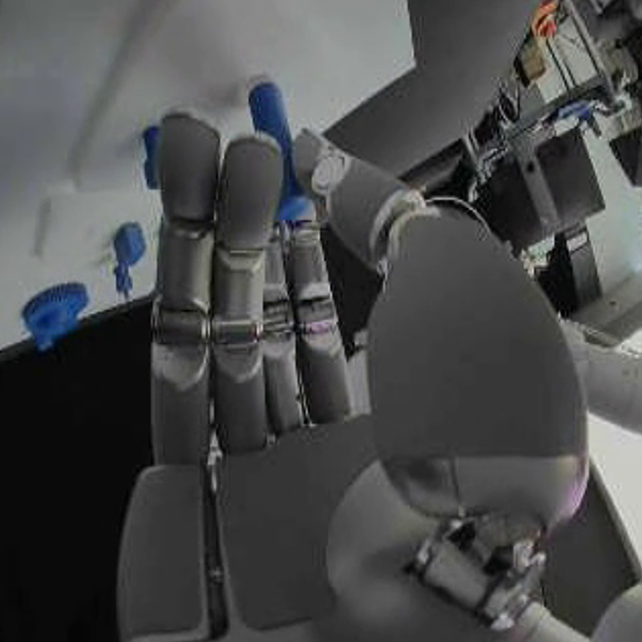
**What is the range offset of pixel (484, 78) behind pixel (178, 80)? Give it in m. Return JSON.**
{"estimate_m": 0.137}

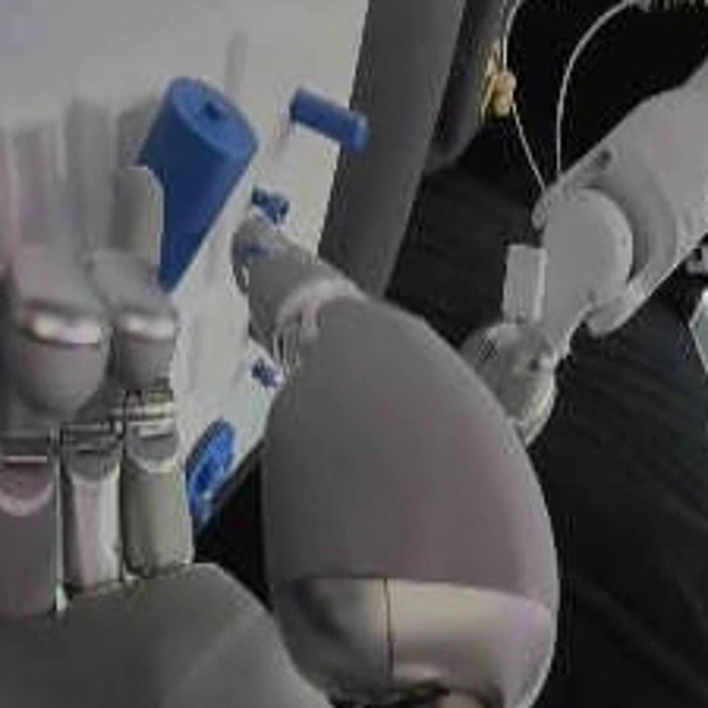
**What is the range offset of pixel (212, 284) behind pixel (86, 240)? Give it in m. Return JSON.**
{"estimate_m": 0.093}

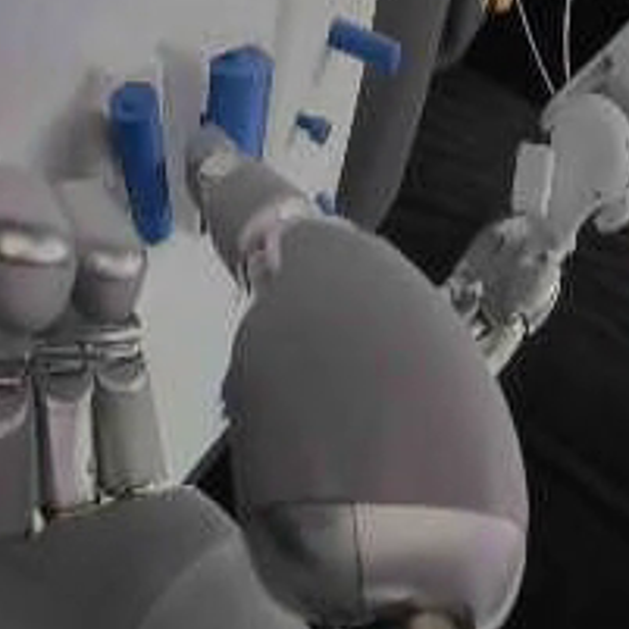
**What is the range offset of pixel (483, 158) behind pixel (151, 289)? Give it in m. Return JSON.**
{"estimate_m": 1.878}

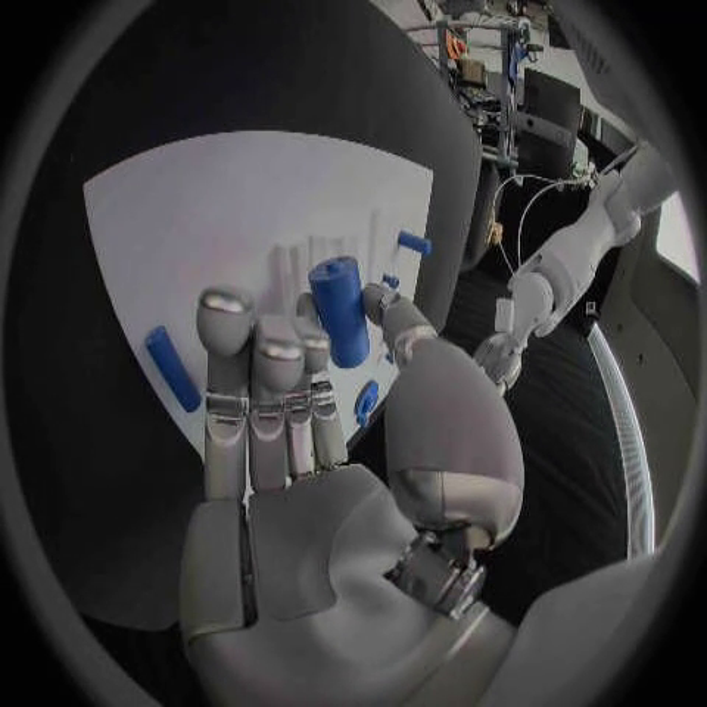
**What is the range offset of pixel (460, 221) behind pixel (396, 177)? Give it in m. Return JSON.**
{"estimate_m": 0.244}

